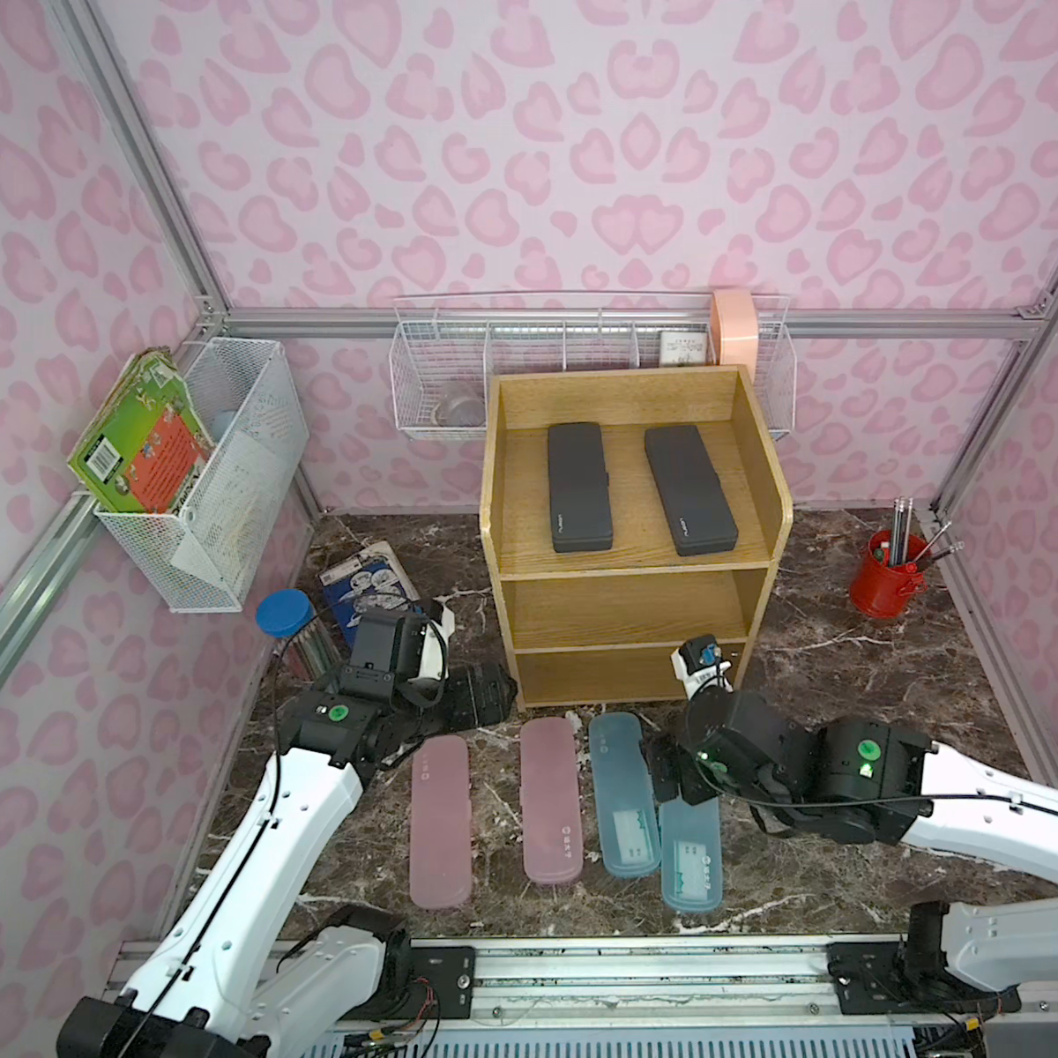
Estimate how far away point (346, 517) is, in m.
1.243
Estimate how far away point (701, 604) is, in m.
0.883
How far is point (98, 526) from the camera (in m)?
0.700
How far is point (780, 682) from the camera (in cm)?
99.9
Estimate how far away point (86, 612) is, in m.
0.741
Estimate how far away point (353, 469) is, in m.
1.212
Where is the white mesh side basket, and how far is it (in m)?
(204, 555), 0.736 m
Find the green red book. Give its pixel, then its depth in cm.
(144, 445), 73.3 cm
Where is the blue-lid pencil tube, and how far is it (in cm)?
(305, 650), 87.5 cm
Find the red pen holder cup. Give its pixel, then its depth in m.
(888, 576), 1.027 m
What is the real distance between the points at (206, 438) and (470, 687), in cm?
48.6
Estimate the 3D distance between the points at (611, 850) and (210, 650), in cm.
64.5
